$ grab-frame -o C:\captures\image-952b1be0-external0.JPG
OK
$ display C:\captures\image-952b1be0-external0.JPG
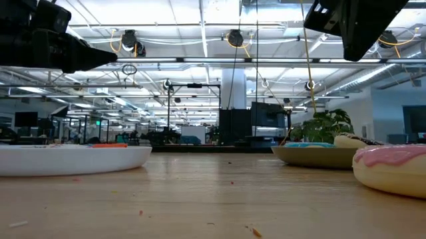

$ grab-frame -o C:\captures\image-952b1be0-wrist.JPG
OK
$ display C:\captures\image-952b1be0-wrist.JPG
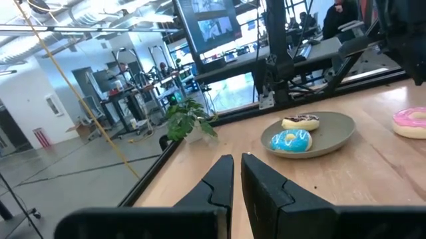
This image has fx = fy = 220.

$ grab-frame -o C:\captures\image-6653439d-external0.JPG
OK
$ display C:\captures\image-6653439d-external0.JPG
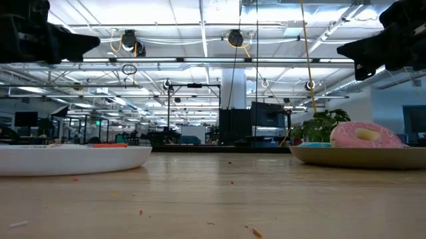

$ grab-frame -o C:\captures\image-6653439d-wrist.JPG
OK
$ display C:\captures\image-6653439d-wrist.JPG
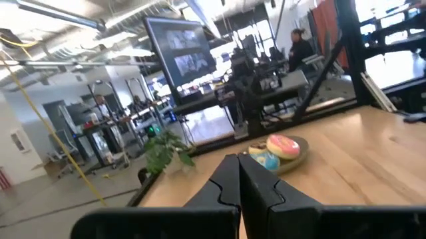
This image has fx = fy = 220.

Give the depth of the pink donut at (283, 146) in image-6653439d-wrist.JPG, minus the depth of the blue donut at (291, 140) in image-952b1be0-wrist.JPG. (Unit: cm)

7.2

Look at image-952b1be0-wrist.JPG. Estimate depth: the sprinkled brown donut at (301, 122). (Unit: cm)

48.8

